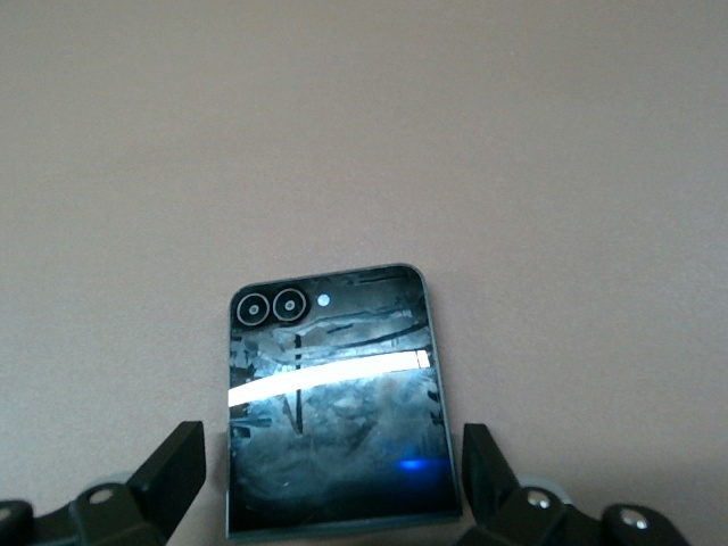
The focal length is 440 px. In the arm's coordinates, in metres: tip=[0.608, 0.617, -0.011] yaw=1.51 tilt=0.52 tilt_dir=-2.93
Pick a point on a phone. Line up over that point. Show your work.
Phone: at (339, 446)
Where the gripper would land: (337, 435)
Gap right in the image ≈ 0.005 m
Gap up in the image ≈ -0.005 m
Image right, in the arm's axes = (cos(yaw), sin(yaw)) = (cos(1.51), sin(1.51)) = (0.061, 0.998)
Image up, in the arm's axes = (-sin(yaw), cos(yaw)) = (-0.998, 0.061)
Move = gap right × image right + gap up × image up = 0.005 × (0.061, 0.998) + (-0.005) × (-0.998, 0.061) = (0.005, 0.005) m
New position = tip + move = (0.608, 0.617) + (0.005, 0.005) = (0.613, 0.622) m
Distance to move = √(0.005² + 0.005²) = 0.007 m
Lined up before the move (within 0.02 m)? 0.007 < 0.02, so yes
